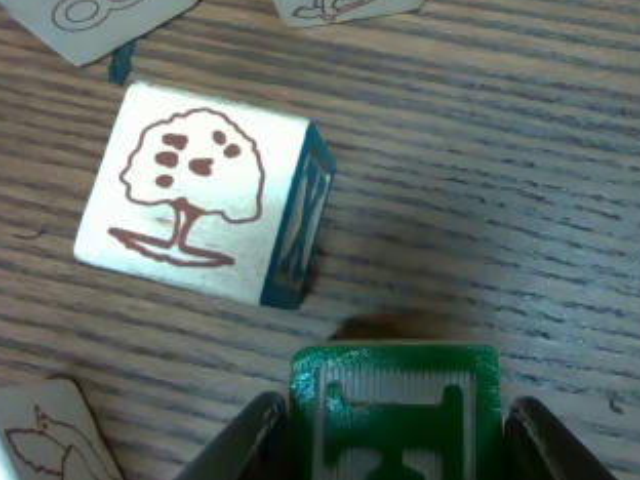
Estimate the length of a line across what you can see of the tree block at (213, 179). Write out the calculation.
Physical size ≈ 2.9 cm
Opposite edges: (187, 287), (232, 102)
Apparent size = √((232 - 187)² + (287 - 102)²) = 190 px
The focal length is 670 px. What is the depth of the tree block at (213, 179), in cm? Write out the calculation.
Depth = focal length × physical size / apparent size = 670 × 2.9 / 190 = 10.2 cm
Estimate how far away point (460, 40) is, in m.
0.136
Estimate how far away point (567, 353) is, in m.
0.123
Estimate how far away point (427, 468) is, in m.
0.088
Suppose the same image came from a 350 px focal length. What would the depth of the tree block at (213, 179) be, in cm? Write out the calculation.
Depth = focal length × physical size / apparent size = 350 × 2.9 / 190 = 5.3 cm
